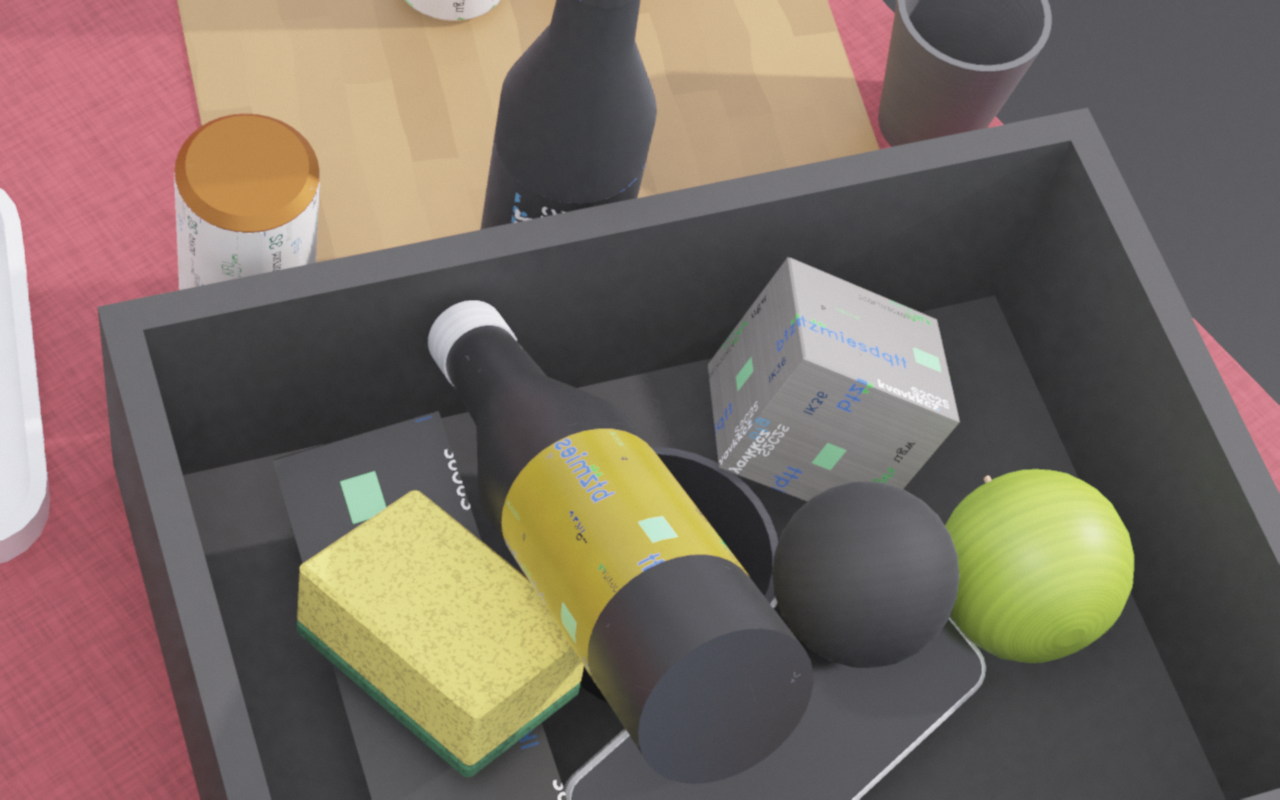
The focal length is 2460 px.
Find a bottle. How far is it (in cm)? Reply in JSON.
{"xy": [624, 562], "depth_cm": 77.8}
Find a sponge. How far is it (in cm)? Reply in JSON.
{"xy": [438, 632], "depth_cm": 82.5}
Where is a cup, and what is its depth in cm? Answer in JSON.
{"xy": [949, 85], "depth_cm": 105.6}
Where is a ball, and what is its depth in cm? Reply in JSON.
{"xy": [865, 574], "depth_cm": 85.0}
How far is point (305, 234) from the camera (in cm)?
92.0
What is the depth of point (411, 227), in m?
1.062
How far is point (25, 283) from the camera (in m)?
1.002
